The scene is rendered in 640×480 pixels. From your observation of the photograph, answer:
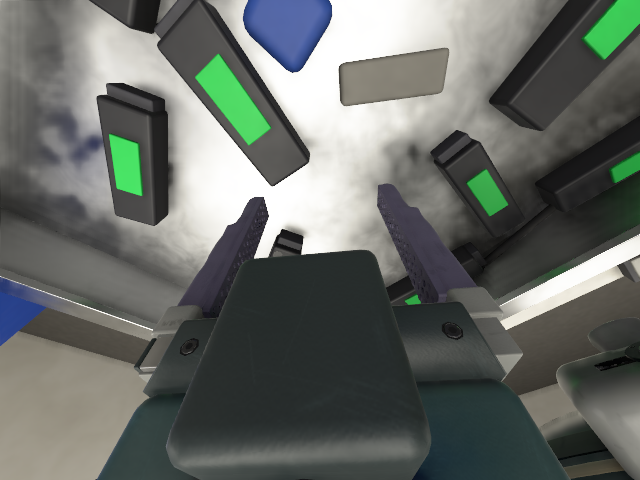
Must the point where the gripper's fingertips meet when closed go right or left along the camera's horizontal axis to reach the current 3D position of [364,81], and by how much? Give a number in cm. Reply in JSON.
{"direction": "right", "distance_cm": 5.8}

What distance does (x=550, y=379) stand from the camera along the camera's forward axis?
99.58 inches

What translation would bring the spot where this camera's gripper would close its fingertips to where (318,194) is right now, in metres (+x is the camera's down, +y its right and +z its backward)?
(-0.060, -0.004, -0.274)

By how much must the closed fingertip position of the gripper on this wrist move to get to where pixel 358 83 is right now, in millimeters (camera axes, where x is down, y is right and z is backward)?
(-181, 51, -138)

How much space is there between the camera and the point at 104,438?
1902mm

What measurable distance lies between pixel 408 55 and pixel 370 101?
0.214 feet

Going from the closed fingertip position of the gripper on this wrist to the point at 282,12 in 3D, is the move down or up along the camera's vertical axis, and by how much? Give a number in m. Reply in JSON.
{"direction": "up", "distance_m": 0.240}

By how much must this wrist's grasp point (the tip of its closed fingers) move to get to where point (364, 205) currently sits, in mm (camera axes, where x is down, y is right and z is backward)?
(-40, 88, -288)

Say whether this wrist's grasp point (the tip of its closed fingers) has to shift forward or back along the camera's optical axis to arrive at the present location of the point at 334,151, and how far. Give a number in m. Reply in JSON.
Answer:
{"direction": "forward", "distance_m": 0.227}

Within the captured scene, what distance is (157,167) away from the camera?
0.37 meters

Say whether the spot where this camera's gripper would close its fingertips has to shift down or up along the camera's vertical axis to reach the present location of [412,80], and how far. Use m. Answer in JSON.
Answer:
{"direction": "up", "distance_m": 0.184}

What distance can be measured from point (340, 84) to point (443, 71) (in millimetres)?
134

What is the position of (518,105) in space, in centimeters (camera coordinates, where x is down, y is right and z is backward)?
(-18.4, 27.2, -31.1)

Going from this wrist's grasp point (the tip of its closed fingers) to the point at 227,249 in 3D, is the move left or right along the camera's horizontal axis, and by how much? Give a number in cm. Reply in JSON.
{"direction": "left", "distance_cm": 4.6}

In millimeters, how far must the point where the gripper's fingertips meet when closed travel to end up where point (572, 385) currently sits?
241

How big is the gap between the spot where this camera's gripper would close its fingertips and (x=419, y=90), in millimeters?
263

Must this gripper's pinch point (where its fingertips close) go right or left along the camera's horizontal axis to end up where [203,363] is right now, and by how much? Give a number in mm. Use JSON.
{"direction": "left", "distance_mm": 18}

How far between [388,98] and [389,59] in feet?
0.14

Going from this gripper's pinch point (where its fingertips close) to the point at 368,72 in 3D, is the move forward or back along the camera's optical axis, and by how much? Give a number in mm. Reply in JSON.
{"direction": "forward", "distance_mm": 131}

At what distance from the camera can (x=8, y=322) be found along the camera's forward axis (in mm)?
812
